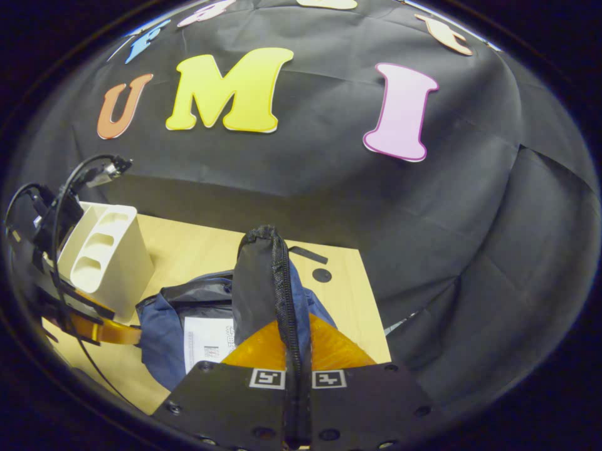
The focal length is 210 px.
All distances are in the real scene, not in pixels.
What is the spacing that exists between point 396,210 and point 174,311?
2.041ft

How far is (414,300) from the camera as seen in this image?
68.8 cm

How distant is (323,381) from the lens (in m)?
0.06

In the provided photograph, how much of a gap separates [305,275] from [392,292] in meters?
0.40

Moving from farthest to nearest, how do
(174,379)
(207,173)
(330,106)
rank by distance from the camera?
(207,173)
(330,106)
(174,379)

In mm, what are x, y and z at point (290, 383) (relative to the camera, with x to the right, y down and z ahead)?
(-4, 69, 57)

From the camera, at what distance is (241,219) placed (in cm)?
62.9

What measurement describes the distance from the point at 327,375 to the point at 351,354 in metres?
0.03

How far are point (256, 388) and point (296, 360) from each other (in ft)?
0.10

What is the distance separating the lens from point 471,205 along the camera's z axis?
479 millimetres

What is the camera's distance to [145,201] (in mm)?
612

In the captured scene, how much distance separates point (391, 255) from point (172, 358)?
2.235 ft

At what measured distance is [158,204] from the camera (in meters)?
0.62

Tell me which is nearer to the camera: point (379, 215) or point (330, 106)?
point (330, 106)

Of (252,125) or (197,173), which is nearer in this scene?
(252,125)

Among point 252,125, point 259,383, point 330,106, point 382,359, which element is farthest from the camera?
point 252,125

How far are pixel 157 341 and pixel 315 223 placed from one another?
543 mm

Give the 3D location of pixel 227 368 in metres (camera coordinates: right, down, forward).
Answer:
(-0.030, 0.065, 0.061)

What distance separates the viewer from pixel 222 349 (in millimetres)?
278

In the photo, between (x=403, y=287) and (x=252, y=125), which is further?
(x=403, y=287)

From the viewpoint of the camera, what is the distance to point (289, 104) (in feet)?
1.39

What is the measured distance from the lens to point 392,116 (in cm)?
38.9

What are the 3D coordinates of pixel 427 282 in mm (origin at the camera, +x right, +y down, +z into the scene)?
(475, 224, 637)
